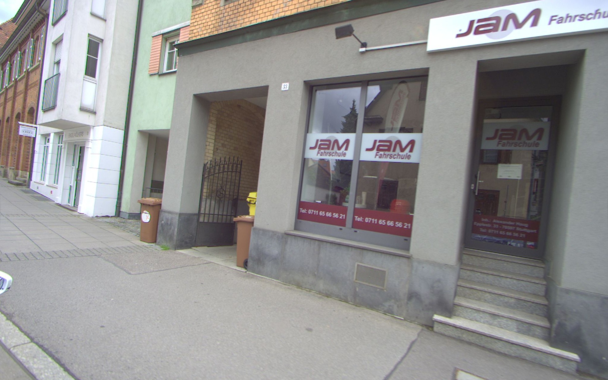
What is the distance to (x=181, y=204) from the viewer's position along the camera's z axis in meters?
6.48

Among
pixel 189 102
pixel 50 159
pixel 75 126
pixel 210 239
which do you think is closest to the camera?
pixel 189 102

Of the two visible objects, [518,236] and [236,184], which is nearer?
[518,236]

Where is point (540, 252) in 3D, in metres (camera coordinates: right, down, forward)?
(3.32, 0.74, 4.41)

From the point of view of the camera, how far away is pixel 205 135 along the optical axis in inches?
268

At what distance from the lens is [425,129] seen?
13.3 feet

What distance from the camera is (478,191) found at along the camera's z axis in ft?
15.7

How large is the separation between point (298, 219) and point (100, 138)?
746 cm

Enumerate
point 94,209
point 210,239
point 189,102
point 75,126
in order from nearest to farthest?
point 189,102 < point 210,239 < point 94,209 < point 75,126

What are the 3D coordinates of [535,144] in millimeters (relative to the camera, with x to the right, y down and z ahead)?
(3340, -757, 4533)

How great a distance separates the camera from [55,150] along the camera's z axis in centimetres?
1279

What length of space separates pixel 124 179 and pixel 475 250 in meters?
9.64

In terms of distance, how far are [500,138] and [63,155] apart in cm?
1357

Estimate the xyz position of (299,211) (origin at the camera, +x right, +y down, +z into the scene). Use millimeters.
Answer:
(-97, 209, 5226)

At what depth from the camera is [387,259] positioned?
4.19 m

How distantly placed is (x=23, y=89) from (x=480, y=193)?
77.1 ft

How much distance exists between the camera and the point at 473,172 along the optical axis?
4.88 metres

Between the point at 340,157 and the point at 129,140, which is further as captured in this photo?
the point at 129,140

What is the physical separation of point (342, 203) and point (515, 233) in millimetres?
3146

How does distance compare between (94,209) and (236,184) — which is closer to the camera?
(236,184)

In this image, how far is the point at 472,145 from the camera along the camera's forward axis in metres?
4.35

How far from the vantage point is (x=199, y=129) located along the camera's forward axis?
263 inches

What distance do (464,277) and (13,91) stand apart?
25.7 metres
